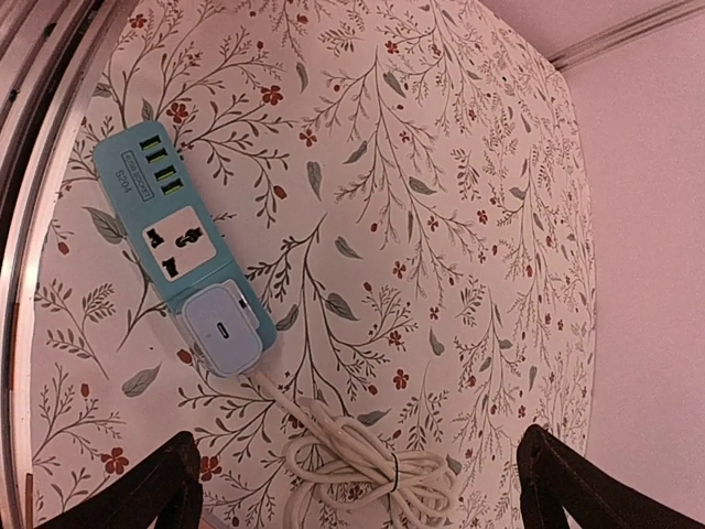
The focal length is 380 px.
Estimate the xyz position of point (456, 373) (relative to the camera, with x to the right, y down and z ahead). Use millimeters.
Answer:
(98, 106, 340)

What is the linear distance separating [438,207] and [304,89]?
167mm

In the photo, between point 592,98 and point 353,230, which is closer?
point 353,230

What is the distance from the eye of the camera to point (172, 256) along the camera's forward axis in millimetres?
194

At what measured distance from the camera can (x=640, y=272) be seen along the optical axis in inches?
18.95

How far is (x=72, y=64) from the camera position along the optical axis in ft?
0.619

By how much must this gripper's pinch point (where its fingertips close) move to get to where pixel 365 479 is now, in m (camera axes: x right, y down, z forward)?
(0.007, 0.115, 0.163)

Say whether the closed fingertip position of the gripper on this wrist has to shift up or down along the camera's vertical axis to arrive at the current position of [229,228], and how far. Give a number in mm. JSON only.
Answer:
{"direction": "up", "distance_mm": 75}

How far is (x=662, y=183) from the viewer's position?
0.459 m

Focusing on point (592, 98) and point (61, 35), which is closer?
point (61, 35)

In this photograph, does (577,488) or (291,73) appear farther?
(291,73)

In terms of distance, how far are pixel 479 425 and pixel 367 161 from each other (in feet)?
0.936

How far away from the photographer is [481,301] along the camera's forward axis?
1.221 ft

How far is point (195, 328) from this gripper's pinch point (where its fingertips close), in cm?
10.1

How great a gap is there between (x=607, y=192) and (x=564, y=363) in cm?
31.7

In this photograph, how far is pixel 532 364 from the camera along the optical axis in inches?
16.24

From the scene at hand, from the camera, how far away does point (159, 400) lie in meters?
0.203

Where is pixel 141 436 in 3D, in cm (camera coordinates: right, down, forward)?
(-13.4, 11.0, 19.2)

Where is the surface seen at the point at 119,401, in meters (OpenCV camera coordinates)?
(-0.145, 0.086, 0.189)

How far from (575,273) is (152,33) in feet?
1.965

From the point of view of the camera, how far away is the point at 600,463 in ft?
1.516

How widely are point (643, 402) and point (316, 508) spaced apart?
509mm

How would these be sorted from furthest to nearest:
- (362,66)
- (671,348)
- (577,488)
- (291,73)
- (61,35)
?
(671,348), (362,66), (291,73), (61,35), (577,488)

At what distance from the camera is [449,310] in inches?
13.56

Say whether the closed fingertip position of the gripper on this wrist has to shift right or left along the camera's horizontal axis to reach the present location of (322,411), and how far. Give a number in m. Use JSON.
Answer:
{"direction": "left", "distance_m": 0.023}

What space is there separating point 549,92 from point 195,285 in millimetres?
650

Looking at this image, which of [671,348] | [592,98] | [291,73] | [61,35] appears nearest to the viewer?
[61,35]
